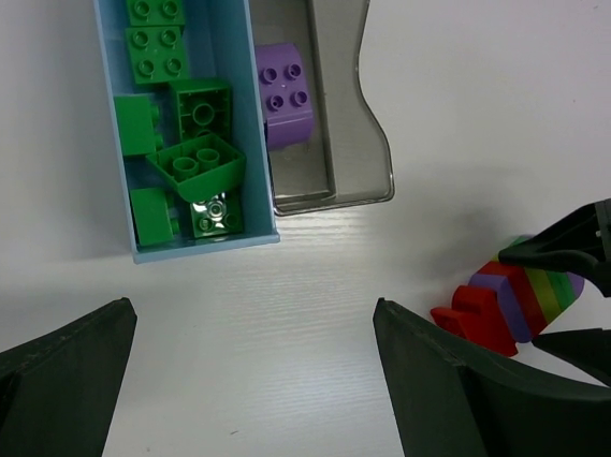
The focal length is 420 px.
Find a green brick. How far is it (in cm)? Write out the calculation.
Pixel: (156, 47)
Edges: (152, 27), (162, 82)
Size in pixels = sqrt((162 - 152)^2 + (82 - 27)^2) = 56 px
Physical size: about 3.2 cm
Depth = focal length * physical size / size in pixels = 420 * 3.2 / 56 = 24.0 cm
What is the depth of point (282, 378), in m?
0.31
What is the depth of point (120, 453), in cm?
27.1
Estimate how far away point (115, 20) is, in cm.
24.9
